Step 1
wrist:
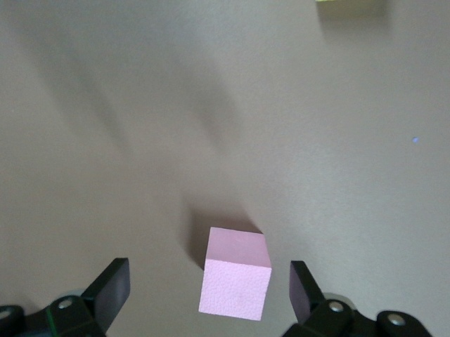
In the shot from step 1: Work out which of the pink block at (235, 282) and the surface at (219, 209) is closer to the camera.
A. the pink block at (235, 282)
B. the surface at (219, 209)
A.
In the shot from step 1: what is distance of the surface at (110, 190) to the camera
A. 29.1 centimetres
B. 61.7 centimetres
A.
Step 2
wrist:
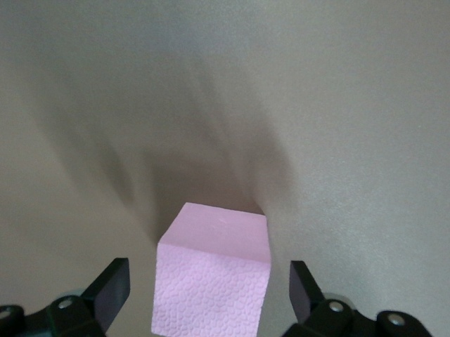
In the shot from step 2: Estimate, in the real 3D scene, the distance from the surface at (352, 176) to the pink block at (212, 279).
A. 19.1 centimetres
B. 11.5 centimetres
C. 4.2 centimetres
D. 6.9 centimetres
B.
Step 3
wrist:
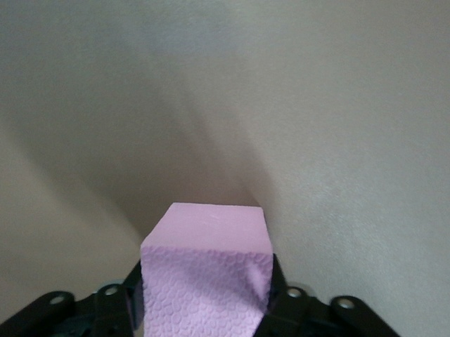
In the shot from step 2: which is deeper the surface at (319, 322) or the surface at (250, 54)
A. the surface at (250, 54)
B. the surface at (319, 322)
A.
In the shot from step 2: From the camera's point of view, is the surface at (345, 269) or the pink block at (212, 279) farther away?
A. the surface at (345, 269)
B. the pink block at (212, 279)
A.
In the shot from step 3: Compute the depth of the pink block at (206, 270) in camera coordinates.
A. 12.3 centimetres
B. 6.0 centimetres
A.
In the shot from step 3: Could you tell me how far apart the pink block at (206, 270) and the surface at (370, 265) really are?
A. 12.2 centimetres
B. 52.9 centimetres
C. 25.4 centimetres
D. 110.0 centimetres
A.
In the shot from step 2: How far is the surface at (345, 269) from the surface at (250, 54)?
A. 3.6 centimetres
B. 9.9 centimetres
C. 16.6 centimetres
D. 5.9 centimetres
C.
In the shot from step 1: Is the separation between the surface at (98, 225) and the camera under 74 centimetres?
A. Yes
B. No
A.
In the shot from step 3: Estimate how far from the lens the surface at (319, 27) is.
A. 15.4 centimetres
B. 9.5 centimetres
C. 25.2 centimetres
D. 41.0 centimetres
A.
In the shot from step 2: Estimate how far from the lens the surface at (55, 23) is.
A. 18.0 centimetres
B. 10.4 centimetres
A.
